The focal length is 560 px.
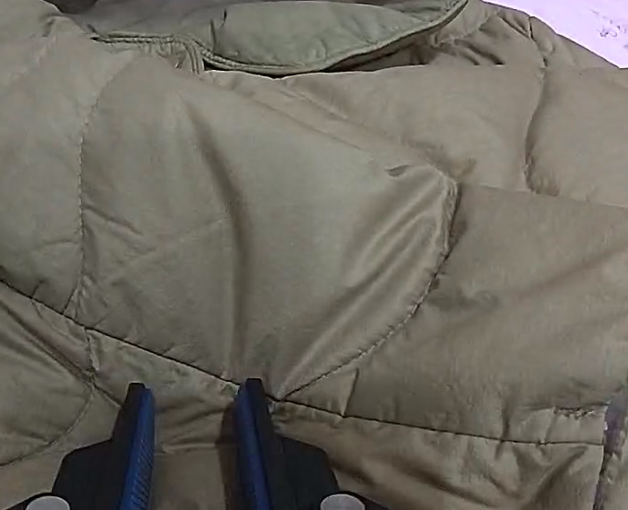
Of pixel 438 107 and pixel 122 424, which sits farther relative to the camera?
pixel 438 107

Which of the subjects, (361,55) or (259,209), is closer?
(259,209)

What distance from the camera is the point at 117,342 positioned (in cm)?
11.7

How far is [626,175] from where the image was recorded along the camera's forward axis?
0.152m

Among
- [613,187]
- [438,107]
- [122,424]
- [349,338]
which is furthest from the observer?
[438,107]

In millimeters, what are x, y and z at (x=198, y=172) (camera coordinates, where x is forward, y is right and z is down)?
(127, -26, -19)

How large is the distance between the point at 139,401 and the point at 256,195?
5.2 centimetres

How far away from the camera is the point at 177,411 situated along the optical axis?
116 mm

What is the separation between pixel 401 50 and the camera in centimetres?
19.6

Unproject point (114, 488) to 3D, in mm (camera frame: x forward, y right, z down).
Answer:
(79, -30, 37)

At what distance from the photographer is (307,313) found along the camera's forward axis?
0.120 m

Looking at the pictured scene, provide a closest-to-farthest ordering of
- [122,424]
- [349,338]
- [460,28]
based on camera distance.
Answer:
[122,424] < [349,338] < [460,28]

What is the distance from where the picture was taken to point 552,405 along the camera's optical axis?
0.367 feet

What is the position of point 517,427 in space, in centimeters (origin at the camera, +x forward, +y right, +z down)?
(11.1, 4.4, 3.6)

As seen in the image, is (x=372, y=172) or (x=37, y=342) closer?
(x=37, y=342)

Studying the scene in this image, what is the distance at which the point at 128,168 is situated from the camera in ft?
0.408

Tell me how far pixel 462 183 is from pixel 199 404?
90 millimetres

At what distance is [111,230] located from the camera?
120 mm

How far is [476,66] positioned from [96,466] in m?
0.182

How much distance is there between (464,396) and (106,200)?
0.090m

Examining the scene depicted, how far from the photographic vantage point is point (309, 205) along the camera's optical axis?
0.418ft

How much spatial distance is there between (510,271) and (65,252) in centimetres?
10.3

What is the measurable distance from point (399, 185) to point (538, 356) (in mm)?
53
